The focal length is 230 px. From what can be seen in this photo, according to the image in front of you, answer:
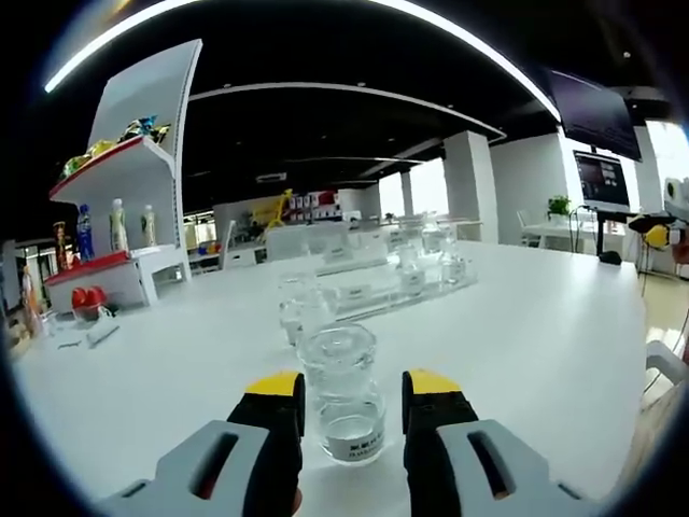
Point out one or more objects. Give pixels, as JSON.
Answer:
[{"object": "clear reagent rack", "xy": [388, 285]}, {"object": "clear reagent bottle", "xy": [342, 393]}]

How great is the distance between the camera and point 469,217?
3.889 m

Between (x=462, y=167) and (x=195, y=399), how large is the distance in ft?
15.504

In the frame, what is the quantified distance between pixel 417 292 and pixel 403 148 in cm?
521.7

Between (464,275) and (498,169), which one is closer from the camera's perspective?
(464,275)

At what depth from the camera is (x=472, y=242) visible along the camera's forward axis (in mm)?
1050

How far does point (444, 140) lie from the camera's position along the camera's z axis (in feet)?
13.296

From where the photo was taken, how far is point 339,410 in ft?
0.322

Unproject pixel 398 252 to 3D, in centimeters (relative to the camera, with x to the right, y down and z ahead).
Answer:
(8.4, -1.8, 40.2)

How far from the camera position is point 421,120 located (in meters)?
3.381

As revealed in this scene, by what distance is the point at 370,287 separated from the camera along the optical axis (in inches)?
13.98

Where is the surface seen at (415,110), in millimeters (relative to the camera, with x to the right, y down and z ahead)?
(1046, -2518, 3068)

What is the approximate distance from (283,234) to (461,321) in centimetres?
101.8

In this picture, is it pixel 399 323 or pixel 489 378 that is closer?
pixel 489 378

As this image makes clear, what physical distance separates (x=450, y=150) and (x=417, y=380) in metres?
4.960

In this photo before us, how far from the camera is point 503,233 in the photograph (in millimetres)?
4398

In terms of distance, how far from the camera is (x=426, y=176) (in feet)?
16.241

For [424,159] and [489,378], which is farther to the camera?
[424,159]
